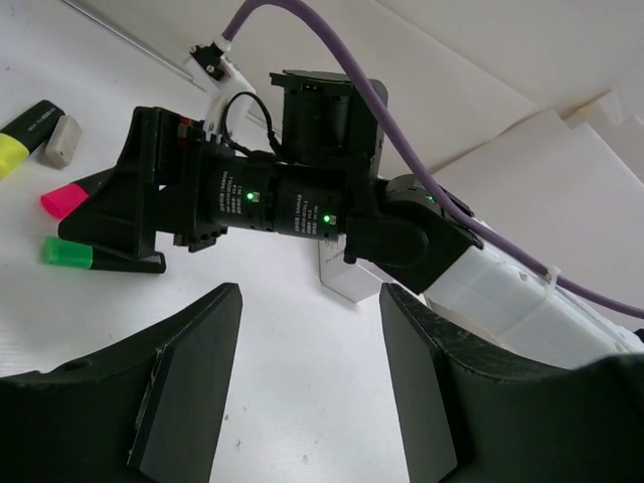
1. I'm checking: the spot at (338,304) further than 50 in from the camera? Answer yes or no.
no
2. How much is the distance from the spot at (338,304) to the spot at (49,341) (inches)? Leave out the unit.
15.6
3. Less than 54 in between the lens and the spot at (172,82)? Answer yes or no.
yes
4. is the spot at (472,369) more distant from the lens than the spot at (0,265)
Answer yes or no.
no
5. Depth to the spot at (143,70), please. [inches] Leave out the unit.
20.8
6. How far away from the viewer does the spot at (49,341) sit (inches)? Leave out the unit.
11.6
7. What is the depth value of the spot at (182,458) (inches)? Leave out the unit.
3.5
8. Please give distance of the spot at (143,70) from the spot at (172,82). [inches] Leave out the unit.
1.8
